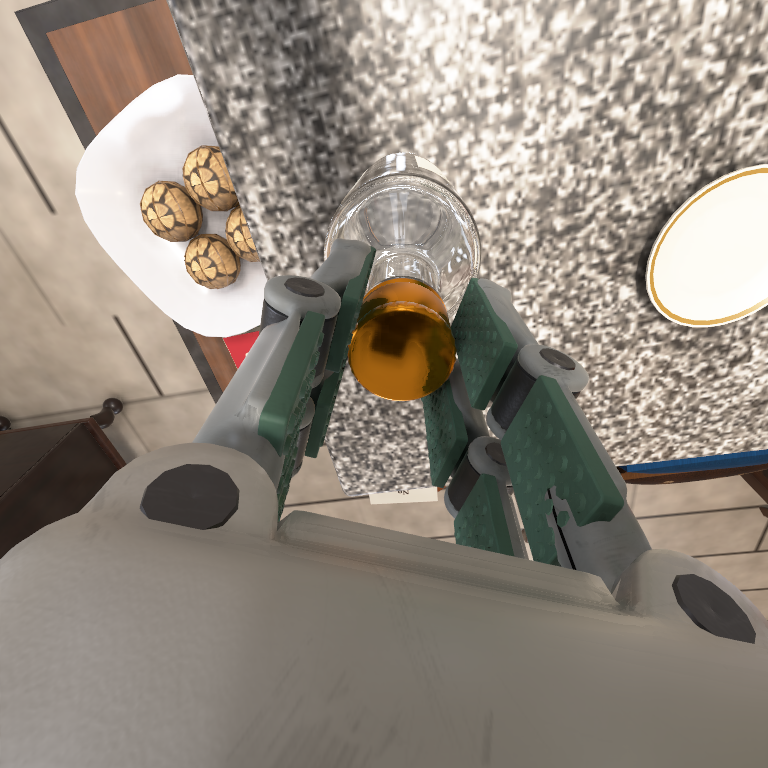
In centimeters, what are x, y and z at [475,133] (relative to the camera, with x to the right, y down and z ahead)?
(7.4, -20.4, 33.4)

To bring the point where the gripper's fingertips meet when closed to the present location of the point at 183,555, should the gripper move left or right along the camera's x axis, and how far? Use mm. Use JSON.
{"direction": "left", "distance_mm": 21}

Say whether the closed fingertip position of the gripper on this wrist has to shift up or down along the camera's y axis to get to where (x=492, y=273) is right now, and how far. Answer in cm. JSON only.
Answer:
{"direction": "up", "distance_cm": 9.8}

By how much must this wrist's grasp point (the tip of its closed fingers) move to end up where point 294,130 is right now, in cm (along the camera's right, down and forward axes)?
(-7.9, -19.9, 20.8)

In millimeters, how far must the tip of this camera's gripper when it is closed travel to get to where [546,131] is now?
308

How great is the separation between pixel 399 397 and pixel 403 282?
38mm

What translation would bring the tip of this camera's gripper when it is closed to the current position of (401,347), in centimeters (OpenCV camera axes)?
(0.0, -0.2, -0.5)

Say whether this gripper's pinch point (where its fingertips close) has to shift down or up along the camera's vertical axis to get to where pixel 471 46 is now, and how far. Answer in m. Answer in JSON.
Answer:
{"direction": "up", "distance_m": 0.241}

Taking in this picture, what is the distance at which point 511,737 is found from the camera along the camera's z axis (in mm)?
28

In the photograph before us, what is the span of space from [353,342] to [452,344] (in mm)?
30

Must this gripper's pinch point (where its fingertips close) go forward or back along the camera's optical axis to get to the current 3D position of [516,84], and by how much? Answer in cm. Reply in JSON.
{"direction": "forward", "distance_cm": 18.7}

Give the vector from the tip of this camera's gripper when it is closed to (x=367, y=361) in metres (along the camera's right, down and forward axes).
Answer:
(-0.010, 0.002, -0.002)

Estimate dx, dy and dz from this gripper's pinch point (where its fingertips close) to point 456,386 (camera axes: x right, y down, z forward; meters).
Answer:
(0.018, 0.010, 0.002)

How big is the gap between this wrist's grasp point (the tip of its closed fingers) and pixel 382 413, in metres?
0.365

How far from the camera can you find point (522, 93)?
31.8 centimetres

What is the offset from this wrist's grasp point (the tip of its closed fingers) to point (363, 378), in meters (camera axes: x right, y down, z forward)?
(-0.012, 0.007, 0.001)

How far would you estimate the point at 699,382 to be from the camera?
0.454m

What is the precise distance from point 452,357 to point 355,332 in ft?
0.099

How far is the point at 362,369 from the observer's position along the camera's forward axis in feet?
0.420

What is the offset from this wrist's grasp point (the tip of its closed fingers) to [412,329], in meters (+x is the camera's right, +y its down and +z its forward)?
(0.003, -0.007, -0.009)
